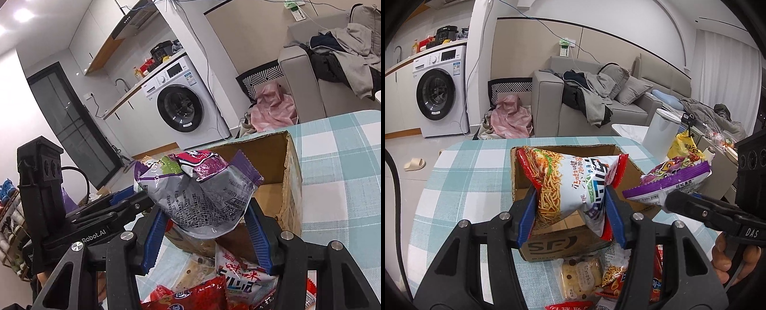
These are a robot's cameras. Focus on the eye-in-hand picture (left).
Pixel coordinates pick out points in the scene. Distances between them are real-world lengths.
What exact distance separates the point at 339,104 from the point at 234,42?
5.503 feet

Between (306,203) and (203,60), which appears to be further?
(203,60)

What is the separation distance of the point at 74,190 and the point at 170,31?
8.068 feet

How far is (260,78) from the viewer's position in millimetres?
2052

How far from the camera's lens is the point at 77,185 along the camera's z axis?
5.819 feet

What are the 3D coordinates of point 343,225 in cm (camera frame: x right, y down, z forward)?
(21.1, 9.9, 16.3)

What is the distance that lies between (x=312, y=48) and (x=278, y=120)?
734 mm

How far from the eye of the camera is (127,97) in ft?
7.802

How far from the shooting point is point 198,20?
1638mm

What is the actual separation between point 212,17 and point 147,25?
3.356 ft

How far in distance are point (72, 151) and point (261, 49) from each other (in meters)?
3.219

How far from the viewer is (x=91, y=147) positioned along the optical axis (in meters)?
2.782

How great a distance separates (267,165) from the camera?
286 mm

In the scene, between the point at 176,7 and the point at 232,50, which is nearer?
the point at 176,7

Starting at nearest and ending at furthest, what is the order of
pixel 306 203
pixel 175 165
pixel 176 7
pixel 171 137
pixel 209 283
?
pixel 175 165, pixel 209 283, pixel 306 203, pixel 176 7, pixel 171 137

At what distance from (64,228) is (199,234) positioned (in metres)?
0.144

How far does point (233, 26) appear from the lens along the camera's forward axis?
1.845 m

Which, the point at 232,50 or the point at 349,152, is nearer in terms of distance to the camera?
the point at 349,152

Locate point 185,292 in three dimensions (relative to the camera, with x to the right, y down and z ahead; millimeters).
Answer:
(-8, 138, 139)

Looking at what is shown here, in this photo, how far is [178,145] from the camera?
7.603 ft

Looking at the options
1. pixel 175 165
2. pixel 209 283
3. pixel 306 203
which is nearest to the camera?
pixel 175 165

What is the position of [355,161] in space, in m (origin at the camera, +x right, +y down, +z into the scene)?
(0.302, 0.010, 0.221)

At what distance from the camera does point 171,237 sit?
0.273m
